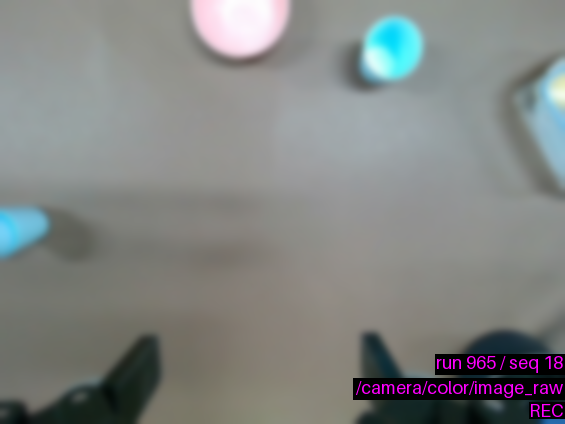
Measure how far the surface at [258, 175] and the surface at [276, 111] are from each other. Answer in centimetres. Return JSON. {"estimate_cm": 10.4}
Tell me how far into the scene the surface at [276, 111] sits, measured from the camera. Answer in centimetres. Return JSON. {"estimate_cm": 53.6}
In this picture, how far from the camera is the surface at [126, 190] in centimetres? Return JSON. {"estimate_cm": 56.5}
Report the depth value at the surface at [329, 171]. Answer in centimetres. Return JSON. {"estimate_cm": 54.9}
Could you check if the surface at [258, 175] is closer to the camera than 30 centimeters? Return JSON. {"estimate": false}
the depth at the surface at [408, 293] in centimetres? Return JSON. {"estimate_cm": 58.0}
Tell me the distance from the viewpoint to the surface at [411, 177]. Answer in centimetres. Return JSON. {"estimate_cm": 54.6}
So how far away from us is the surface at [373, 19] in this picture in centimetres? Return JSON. {"estimate_cm": 50.8}
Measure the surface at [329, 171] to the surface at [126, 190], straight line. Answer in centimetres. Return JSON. {"estimate_cm": 33.6}
